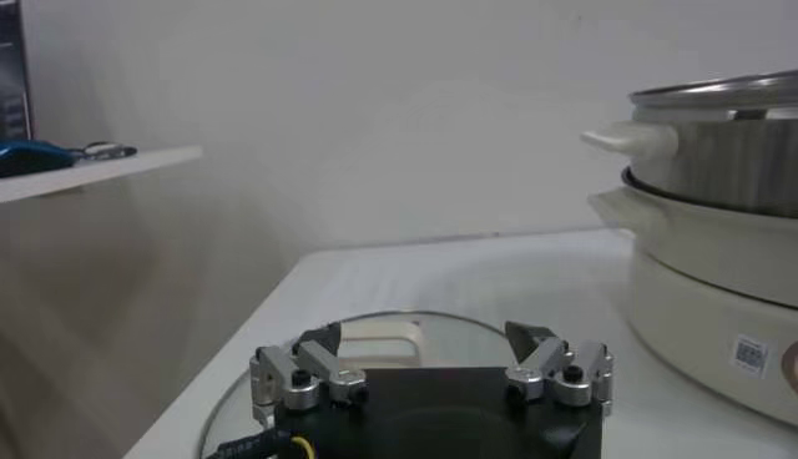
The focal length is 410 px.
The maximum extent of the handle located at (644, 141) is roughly 0.077 metres.
